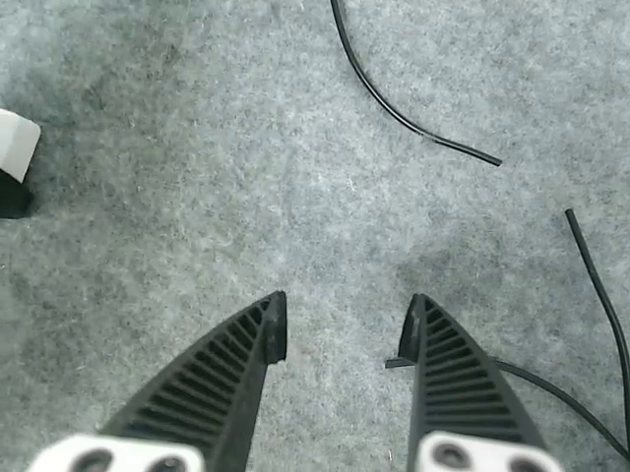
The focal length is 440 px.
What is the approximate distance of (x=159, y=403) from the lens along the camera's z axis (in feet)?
0.29

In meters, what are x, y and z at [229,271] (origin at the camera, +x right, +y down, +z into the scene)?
(-0.046, 0.017, 0.213)

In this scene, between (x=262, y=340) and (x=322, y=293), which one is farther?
(x=322, y=293)

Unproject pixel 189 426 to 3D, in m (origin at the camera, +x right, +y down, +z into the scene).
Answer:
(-0.025, 0.035, 0.083)

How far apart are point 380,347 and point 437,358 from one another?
0.11 metres

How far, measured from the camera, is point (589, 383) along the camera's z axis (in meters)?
0.21

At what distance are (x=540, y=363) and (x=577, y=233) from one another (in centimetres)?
6.4

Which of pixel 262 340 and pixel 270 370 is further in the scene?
pixel 270 370

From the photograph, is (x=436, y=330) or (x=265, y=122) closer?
(x=436, y=330)

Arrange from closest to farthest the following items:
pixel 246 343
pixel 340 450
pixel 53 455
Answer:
pixel 53 455 < pixel 246 343 < pixel 340 450

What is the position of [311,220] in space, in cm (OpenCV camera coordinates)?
(-0.7, -0.8, 21.6)

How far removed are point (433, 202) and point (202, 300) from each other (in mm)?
122

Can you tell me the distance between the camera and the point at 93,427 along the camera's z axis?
205 millimetres

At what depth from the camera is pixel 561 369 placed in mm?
211

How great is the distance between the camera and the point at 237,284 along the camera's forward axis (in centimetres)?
21.2

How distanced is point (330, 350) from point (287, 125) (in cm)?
11.2

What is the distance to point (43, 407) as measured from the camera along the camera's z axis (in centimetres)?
20.6

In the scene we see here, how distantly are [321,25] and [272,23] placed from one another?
0.082 feet

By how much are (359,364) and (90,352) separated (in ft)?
0.41

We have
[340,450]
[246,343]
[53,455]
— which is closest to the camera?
[53,455]

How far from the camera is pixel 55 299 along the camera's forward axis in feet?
0.69

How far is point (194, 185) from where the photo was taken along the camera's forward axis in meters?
0.22

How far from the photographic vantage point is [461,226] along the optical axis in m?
0.22
